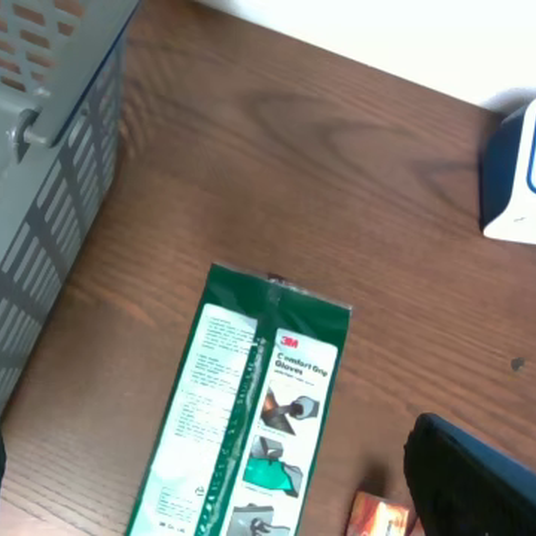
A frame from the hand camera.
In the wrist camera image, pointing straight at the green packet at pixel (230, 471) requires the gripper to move down.
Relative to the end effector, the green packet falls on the right.
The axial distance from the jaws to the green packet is 0.217 m.
